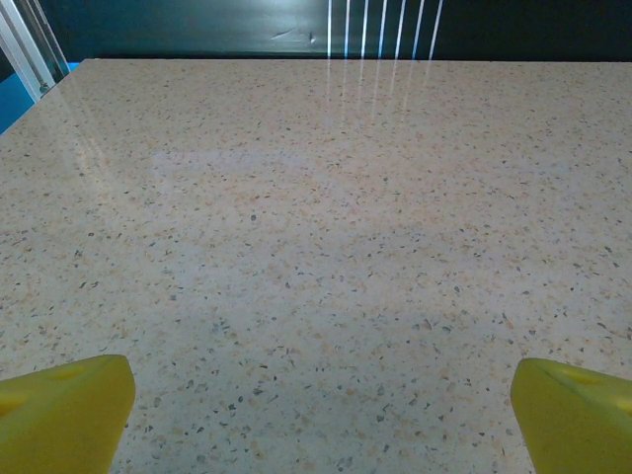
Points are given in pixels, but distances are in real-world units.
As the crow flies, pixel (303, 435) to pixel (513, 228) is 17.2 centimetres.
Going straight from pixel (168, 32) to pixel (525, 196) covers 39.5 centimetres.
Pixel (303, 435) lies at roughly 15.5 centimetres from the camera.
